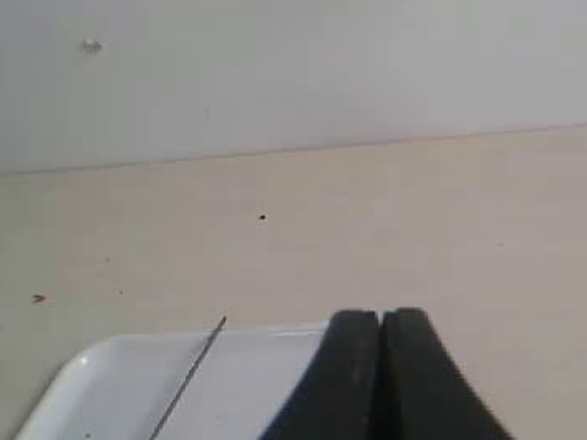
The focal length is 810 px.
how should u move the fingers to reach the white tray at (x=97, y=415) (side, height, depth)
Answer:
left 159 millimetres, then down 245 millimetres, then forward 297 millimetres
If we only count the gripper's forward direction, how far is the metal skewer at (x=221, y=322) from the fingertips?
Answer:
364 millimetres
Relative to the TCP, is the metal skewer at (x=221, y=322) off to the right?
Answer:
no
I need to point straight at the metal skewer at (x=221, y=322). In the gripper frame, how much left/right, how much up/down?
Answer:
left 96 millimetres, then down 226 millimetres
